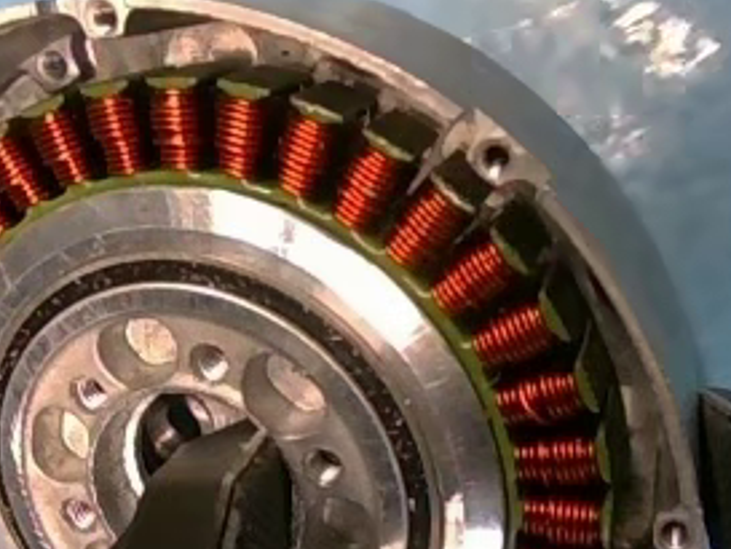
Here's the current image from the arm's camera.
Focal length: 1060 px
The motor housing @ x=309, y=403 has a depth from the camera of 3.9 inches.
The straight-line distance between the surface at x=81, y=333 and the motor housing @ x=309, y=403 is 0.9 inches.
Comparing the surface at x=676, y=188 and the surface at x=571, y=381, the more distant object is the surface at x=676, y=188.
